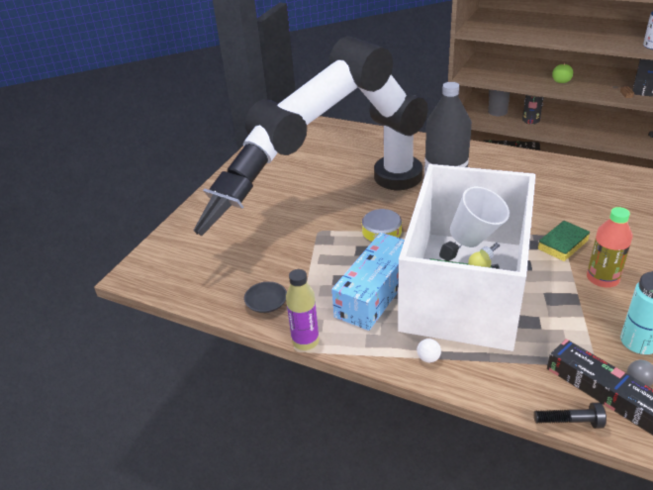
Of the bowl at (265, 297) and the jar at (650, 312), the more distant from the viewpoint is the bowl.
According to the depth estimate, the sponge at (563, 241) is 1.32 m from the camera.
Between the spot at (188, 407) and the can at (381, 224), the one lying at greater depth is the spot at (188, 407).
